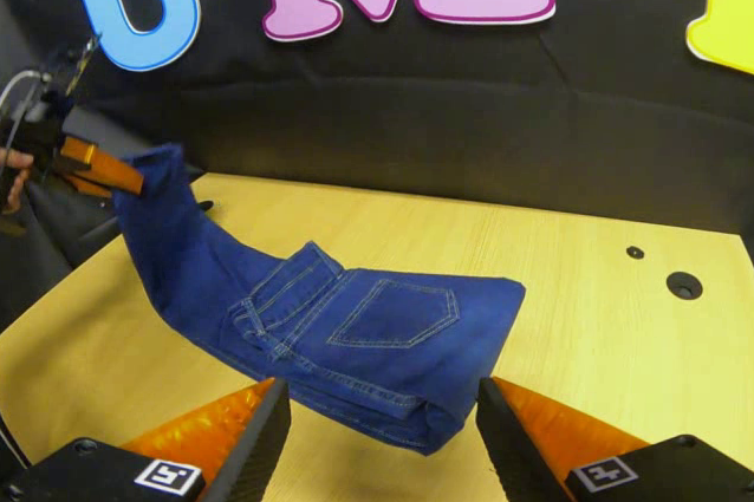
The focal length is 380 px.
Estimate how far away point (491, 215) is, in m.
0.552
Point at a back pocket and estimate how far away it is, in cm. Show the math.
Location: (403, 312)
Endpoints: (352, 312), (457, 316)
Size in pixels = √((457 - 352)² + (316 - 312)²) = 105 px
True size ≈ 11.8 cm
Distance = focal length × true size / size in pixels = 380 × 11.8 / 105 = 42.7 cm
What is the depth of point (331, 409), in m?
0.320
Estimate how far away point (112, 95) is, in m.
0.747
